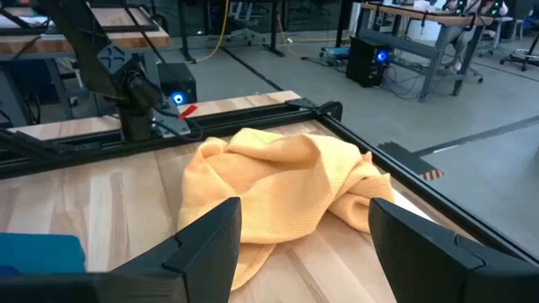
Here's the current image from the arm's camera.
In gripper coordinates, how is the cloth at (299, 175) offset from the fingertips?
right by 10 millimetres; down by 113 millimetres; forward by 292 millimetres

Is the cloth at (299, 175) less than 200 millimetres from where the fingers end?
no

